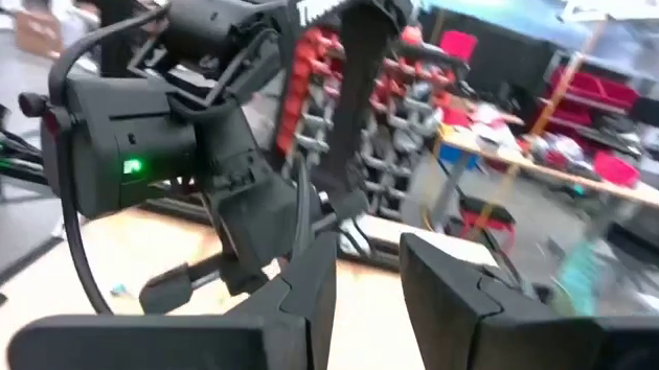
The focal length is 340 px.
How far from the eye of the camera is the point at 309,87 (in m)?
2.219

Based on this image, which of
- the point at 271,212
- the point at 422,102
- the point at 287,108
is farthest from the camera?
the point at 287,108

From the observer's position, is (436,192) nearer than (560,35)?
Yes

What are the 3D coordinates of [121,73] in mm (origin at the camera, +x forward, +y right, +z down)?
(472, -292, -156)

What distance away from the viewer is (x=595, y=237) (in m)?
2.500

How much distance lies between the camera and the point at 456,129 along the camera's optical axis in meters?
2.303

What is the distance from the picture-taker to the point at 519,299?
62 mm

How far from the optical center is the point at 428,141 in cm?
213.9

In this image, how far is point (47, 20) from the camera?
3584 millimetres

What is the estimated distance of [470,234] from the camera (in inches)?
91.51

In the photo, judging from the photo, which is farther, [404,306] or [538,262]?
[538,262]

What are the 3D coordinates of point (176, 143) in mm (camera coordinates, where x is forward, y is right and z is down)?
(205, -93, -25)

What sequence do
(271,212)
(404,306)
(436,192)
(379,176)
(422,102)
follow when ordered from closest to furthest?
(271,212), (404,306), (422,102), (379,176), (436,192)

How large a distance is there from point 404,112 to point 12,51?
4468mm

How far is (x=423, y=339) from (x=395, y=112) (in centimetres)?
206.4

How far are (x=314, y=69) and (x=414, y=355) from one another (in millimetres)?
1946

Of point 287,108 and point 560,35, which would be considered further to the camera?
point 560,35

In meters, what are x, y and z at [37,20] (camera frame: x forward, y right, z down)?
(3.589, -3.106, -1.750)

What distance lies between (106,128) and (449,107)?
2406 mm

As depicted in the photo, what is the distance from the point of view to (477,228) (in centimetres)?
227.3

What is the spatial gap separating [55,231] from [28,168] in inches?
6.79

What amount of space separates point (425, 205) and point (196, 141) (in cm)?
279.5

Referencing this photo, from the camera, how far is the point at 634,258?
237.6cm
